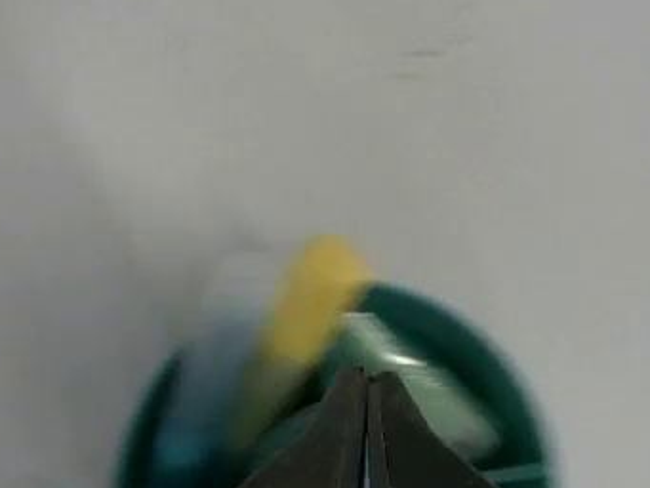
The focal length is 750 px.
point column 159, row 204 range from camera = 36.1cm
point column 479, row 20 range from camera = 41.6cm
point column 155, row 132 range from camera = 37.1cm
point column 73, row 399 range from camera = 33.2cm
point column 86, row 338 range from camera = 34.0cm
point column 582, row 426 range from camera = 35.9cm
